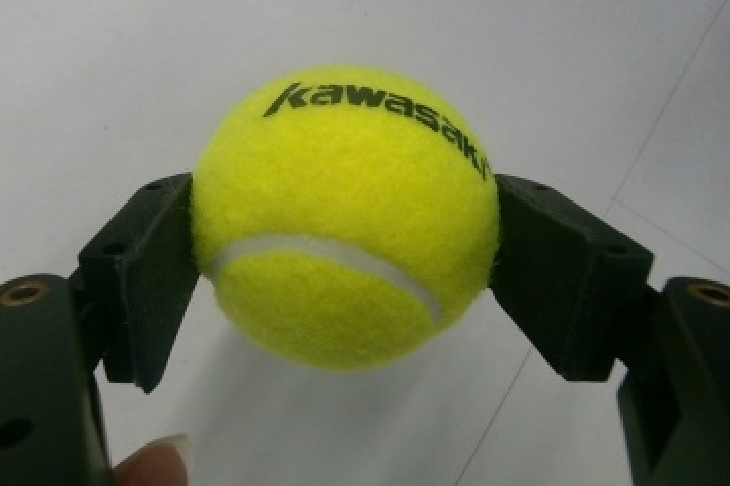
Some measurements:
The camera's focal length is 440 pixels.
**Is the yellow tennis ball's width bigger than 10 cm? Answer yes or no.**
no

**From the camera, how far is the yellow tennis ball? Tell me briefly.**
The yellow tennis ball has a depth from the camera of 8.1 cm.

